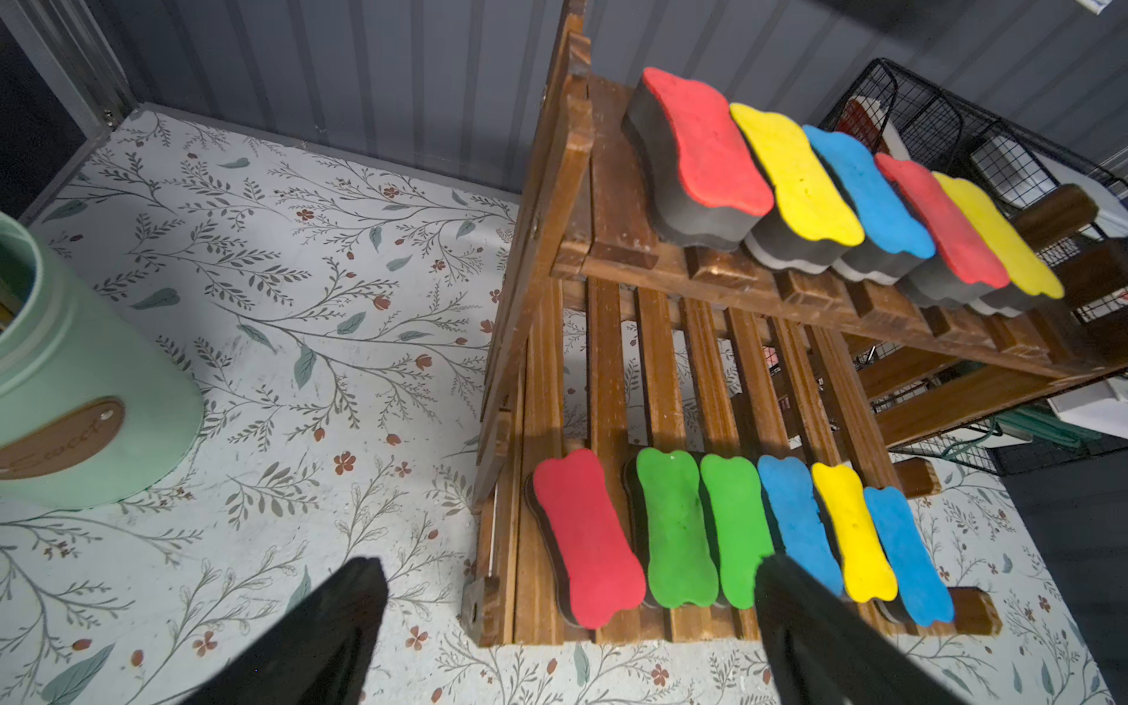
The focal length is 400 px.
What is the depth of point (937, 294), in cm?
16.0
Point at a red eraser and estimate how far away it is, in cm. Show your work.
Location: (585, 537)
Edges: (549, 553), (620, 525)
Apparent size = sqrt((620 - 549)**2 + (553 - 525)**2) = 76 px
True size ~ 3.5 cm
Depth = focal length * true size / apparent size = 400 * 3.5 / 76 = 18.4 cm
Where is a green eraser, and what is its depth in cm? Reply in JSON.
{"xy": [674, 525], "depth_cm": 19.7}
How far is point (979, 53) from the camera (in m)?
0.414
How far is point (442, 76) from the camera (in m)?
0.434
